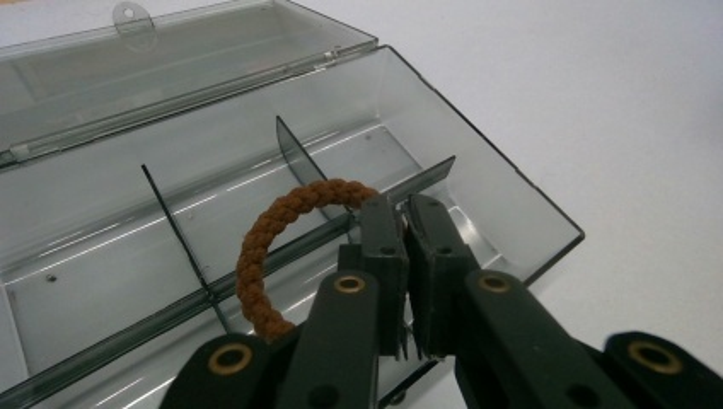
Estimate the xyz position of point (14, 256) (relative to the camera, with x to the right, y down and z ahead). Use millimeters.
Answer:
(-132, 20, 140)

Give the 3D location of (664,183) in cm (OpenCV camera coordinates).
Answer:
(18.3, -1.3, 22.2)

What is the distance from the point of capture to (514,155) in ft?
0.706

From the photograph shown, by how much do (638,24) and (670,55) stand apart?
44 mm

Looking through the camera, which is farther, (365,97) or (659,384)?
(365,97)

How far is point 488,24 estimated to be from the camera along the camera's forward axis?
290mm

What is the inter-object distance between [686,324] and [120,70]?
315mm

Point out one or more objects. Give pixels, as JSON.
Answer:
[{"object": "brown braided cord ring", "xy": [271, 247]}, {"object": "smoky clear plastic divided box", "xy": [512, 205]}]

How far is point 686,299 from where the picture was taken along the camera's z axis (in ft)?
0.589

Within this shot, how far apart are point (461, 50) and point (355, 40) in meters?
0.114

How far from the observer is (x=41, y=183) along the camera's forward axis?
13.0cm

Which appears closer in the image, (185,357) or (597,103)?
(185,357)

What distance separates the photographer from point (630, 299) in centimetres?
17.5

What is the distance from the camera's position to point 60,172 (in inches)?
5.15

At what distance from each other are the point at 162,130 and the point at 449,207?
13.2 cm

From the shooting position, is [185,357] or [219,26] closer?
[185,357]

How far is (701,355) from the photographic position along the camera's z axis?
0.165m

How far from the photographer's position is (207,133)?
158mm
